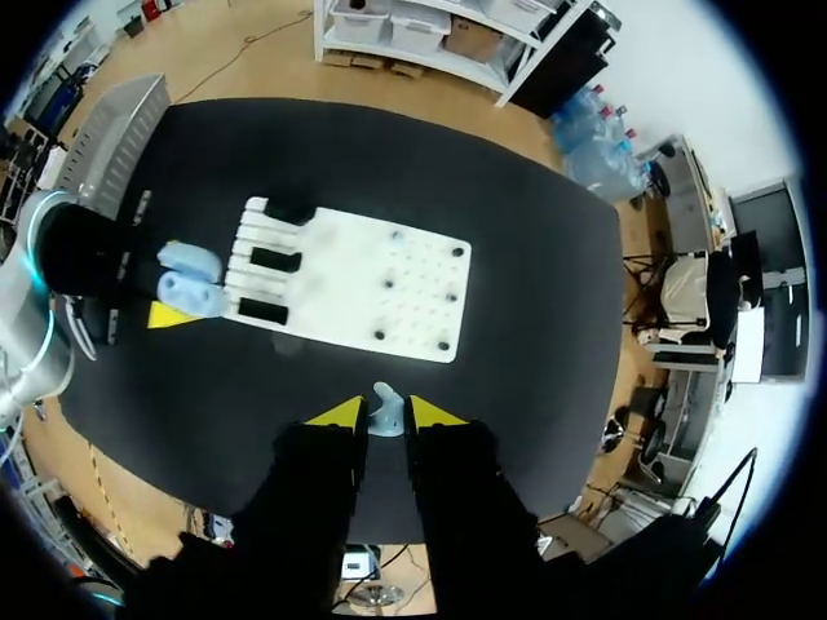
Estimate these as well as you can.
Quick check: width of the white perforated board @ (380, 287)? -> Approx. 15.7 centimetres.
